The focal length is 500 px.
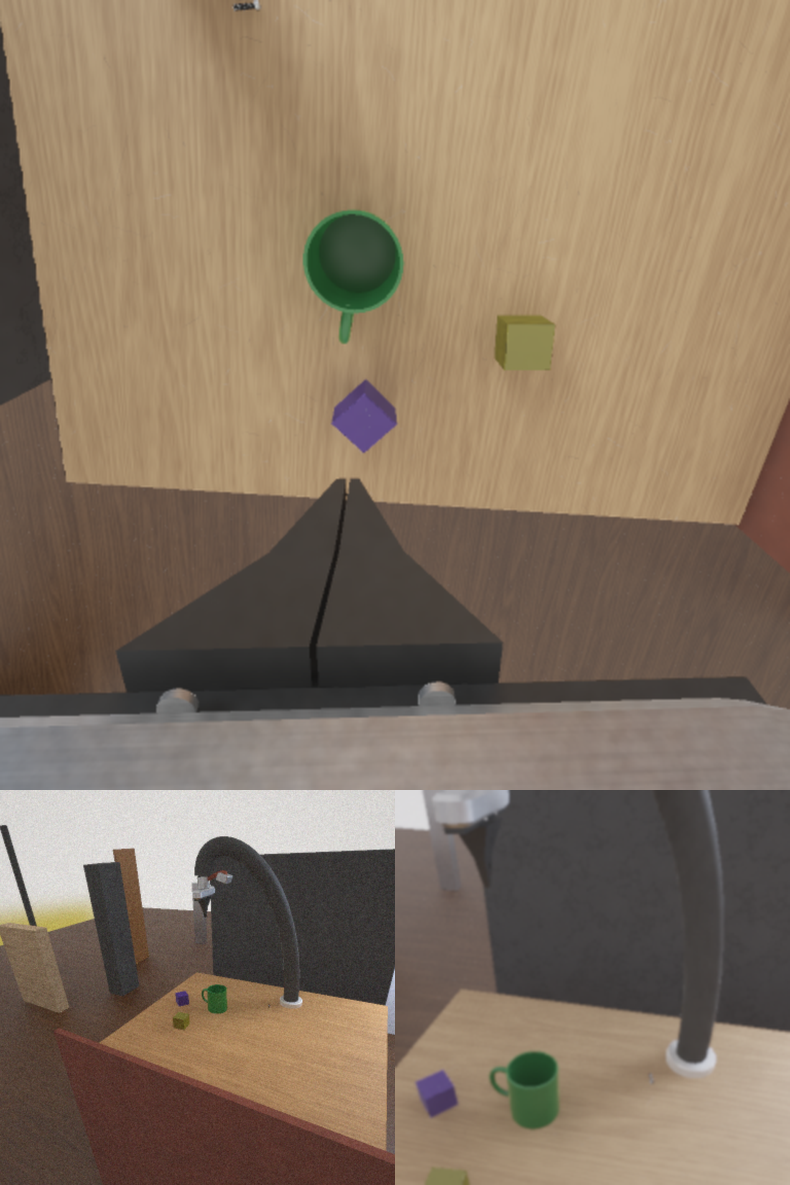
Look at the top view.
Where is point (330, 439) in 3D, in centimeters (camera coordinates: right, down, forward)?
(-7.1, 5.0, 55.1)

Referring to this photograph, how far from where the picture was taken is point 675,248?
1.607 ft

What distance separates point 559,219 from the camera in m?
0.477

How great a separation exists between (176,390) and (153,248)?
0.473ft

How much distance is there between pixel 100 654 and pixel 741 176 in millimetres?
1839

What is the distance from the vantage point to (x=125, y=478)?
1.831 ft

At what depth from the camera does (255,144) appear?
17.57 inches

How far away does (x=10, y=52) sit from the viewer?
41.7cm

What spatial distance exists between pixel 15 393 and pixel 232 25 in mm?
650

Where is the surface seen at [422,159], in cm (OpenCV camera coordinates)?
(2.5, -21.7, 45.5)

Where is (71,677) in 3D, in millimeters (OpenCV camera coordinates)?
(-961, 840, 1500)

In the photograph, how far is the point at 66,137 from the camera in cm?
44.0

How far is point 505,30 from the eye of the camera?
422mm

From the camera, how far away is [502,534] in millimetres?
1378

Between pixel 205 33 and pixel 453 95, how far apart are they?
0.703 feet

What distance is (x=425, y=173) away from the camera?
0.459 m
